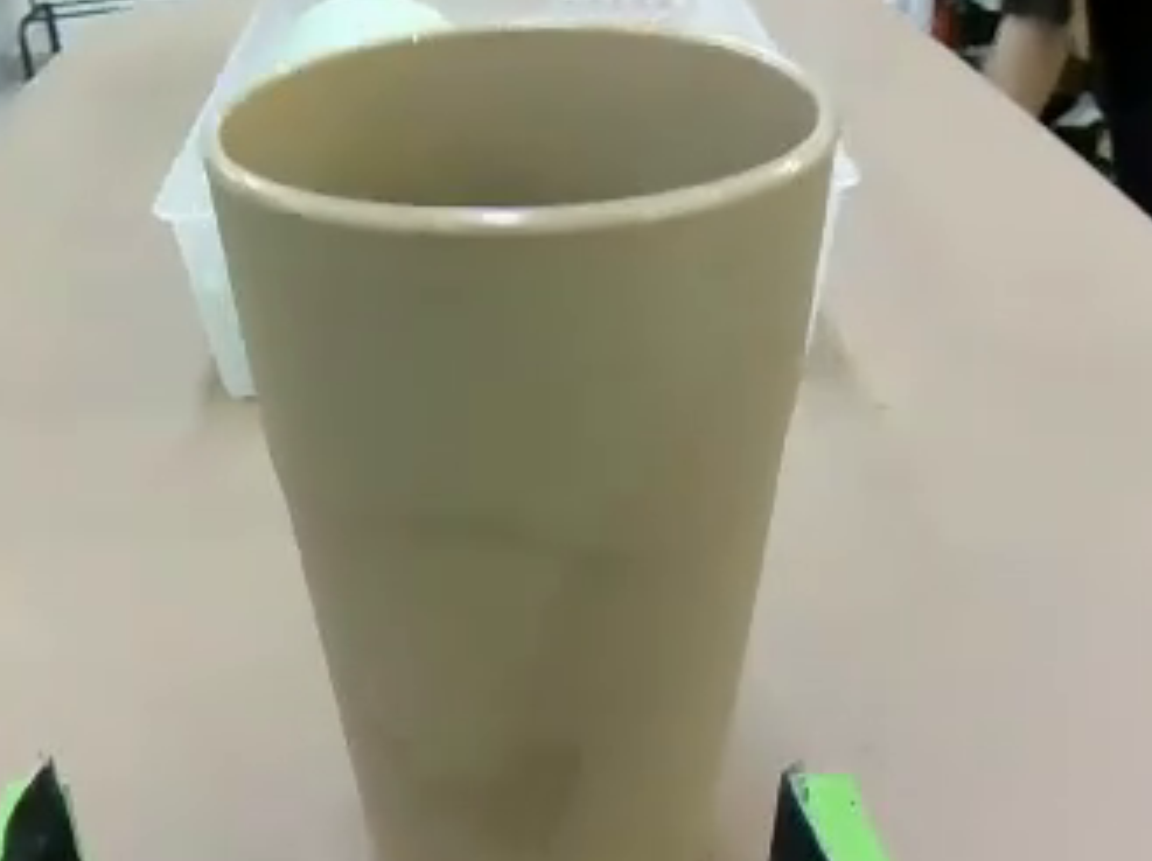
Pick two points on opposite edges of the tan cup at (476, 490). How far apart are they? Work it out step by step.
True size ≈ 6.8 cm
Edges: (276, 462), (765, 531)
Size in the image = sqrt((765 - 276)^2 + (531 - 462)^2) = 494 px
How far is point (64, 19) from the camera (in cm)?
415.0
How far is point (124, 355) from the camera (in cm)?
45.0
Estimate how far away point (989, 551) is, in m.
0.319
